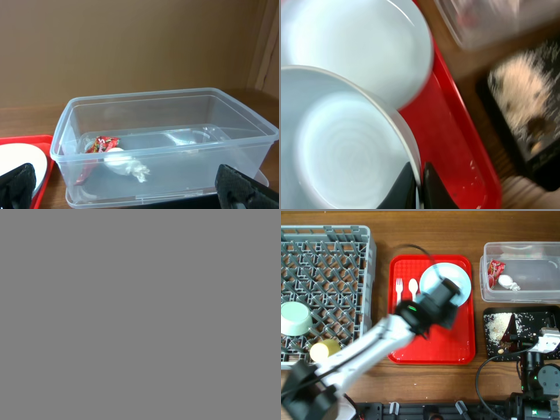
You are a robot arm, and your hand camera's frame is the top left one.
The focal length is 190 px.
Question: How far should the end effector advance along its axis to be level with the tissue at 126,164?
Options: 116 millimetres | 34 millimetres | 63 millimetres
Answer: 116 millimetres

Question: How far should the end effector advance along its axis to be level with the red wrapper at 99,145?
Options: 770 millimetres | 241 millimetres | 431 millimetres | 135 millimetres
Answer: 241 millimetres

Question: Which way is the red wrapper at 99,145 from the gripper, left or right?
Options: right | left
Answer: left

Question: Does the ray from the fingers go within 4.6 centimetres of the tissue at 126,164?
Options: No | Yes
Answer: No

